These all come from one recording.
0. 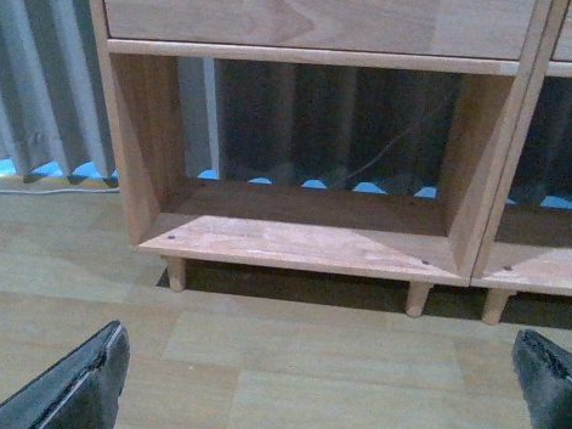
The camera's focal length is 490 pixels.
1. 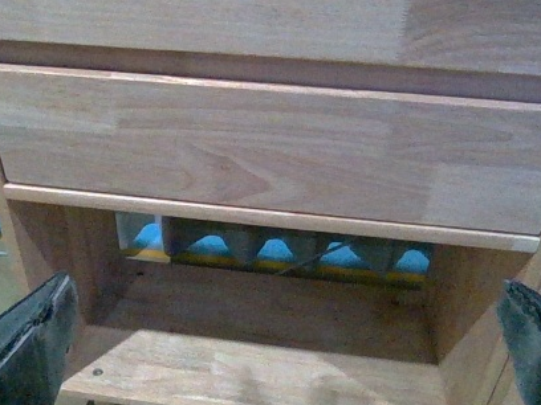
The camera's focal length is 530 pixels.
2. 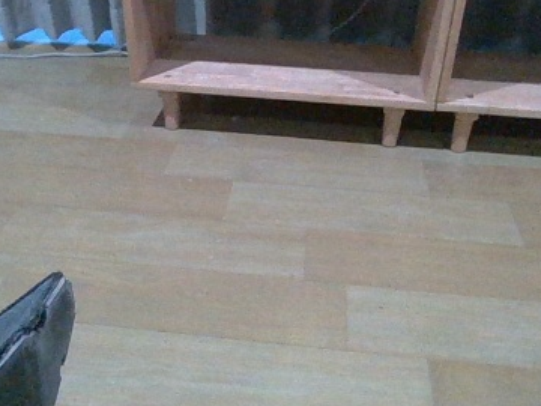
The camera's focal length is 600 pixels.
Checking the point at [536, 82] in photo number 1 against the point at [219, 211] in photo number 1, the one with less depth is the point at [536, 82] in photo number 1.
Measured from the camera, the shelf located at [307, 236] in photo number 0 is 88.2 centimetres away.
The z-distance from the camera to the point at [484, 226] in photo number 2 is 102.2 centimetres.
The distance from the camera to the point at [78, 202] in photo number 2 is 103.9 centimetres.
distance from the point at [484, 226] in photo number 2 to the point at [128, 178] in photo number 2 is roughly 63.6 centimetres
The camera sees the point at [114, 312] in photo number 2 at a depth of 84.0 centimetres.
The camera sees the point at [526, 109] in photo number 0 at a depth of 65.5 centimetres.
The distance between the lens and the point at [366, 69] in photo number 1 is 44.6 centimetres.
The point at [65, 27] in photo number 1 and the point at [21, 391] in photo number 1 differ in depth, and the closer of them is the point at [21, 391] in photo number 1.
